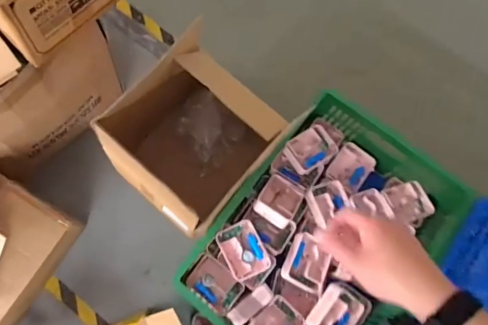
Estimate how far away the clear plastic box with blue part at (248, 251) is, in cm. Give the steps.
Edge pixels: (227, 227), (261, 280)
True size: about 16.0 cm
Size in pixels = sqrt((261 - 227)^2 + (280 - 227)^2) = 63 px
Focal length: about 390 px
Depth = focal length * true size / size in pixels = 390 * 16.0 / 63 = 99.0 cm
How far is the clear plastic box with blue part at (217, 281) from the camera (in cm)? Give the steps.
Edge pixels: (194, 265), (235, 302)
True size: about 14.2 cm
Size in pixels = sqrt((235 - 194)^2 + (302 - 265)^2) = 55 px
Depth = focal length * true size / size in pixels = 390 * 14.2 / 55 = 100.7 cm
